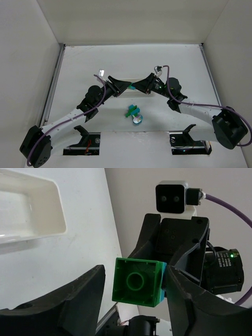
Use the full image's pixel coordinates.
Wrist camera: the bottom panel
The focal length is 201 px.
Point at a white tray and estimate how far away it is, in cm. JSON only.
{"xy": [58, 209], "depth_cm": 35.9}
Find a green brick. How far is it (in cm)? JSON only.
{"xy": [134, 286], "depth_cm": 14.8}
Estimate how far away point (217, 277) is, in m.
0.30
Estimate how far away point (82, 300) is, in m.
0.09
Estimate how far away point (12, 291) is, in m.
0.30
